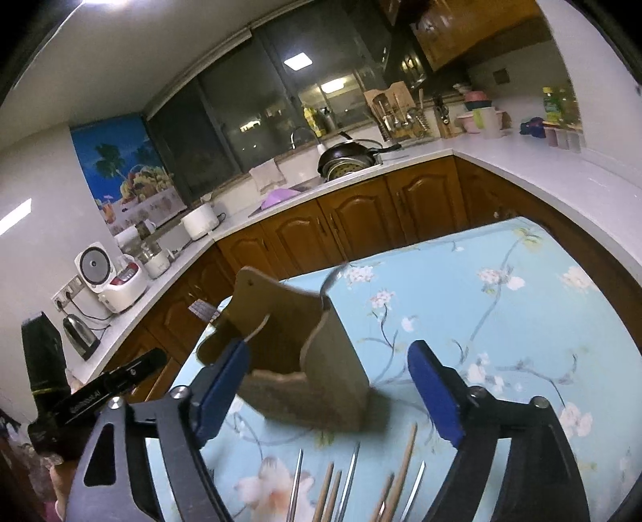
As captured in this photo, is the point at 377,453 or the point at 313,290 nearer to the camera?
the point at 377,453

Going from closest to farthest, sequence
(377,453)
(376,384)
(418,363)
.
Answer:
(418,363)
(377,453)
(376,384)

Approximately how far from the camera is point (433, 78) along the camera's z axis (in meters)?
1.194

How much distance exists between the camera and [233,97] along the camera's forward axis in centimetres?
150.1

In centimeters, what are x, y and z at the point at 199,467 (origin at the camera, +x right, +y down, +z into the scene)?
(-3.4, 5.1, 4.4)

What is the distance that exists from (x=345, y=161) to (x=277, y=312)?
1.102 metres

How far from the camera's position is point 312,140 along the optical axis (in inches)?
59.34

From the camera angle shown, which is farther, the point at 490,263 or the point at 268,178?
the point at 268,178

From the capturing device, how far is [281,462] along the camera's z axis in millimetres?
220

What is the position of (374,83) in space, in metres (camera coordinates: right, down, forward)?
(0.337, -1.340, 1.324)

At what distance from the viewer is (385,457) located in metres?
0.188

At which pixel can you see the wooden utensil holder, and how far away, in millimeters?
(305, 353), 169 millimeters

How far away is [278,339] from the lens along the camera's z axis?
0.240 meters

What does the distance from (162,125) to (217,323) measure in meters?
2.460

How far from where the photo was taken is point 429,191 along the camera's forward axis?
1.069 metres

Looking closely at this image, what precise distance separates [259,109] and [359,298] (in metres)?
1.826

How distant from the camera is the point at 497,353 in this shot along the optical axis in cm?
22.0

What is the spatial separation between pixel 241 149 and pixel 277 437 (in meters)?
2.026
